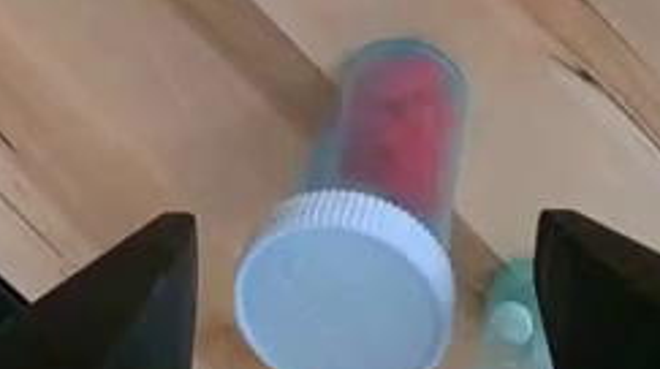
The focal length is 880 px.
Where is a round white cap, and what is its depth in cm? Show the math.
Location: (346, 269)
Edges: (237, 294), (452, 294)
Size in the image = 452 − 237 = 215 px
Actual size ≈ 2.9 cm
Distance = focal length × actual size ÷ size in the image = 880 × 2.9 ÷ 215 = 11.9 cm
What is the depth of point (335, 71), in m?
0.153
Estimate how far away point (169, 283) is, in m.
0.088
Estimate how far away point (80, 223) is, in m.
0.186
